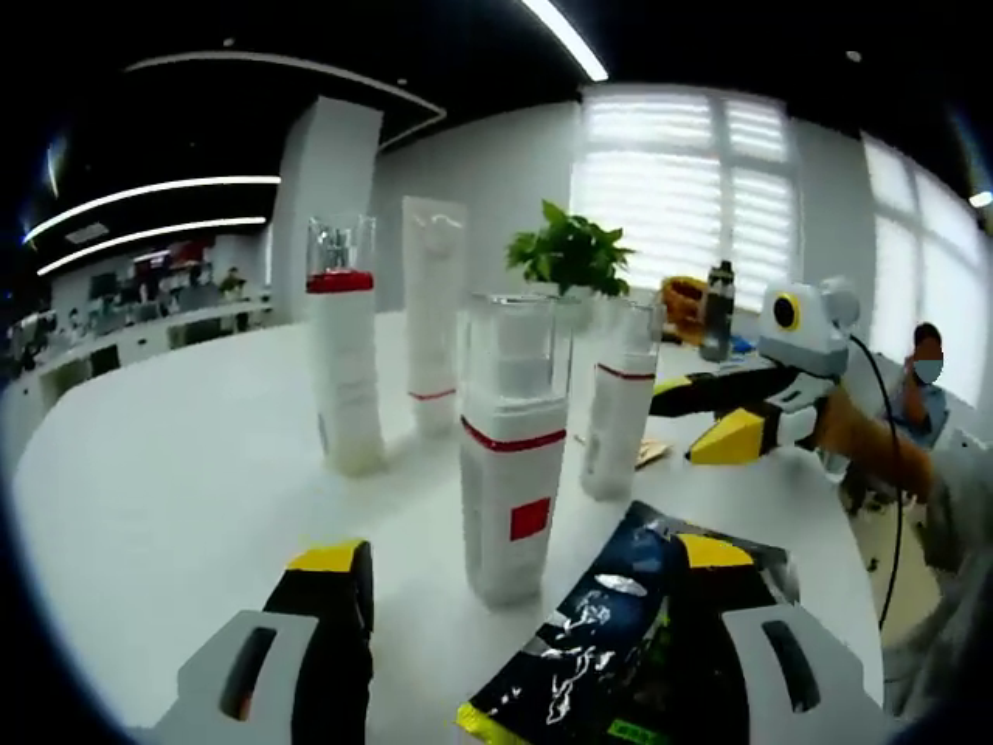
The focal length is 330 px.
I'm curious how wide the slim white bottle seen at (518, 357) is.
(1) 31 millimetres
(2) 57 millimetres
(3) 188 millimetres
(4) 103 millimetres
(1)
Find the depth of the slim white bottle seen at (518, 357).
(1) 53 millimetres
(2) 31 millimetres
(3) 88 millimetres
(3)
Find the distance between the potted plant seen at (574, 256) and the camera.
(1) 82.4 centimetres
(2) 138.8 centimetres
(1)
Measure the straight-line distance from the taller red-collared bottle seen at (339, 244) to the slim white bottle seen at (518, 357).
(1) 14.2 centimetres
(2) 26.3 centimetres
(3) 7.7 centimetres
(1)
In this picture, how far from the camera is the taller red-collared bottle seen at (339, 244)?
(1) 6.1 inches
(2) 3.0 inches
(1)
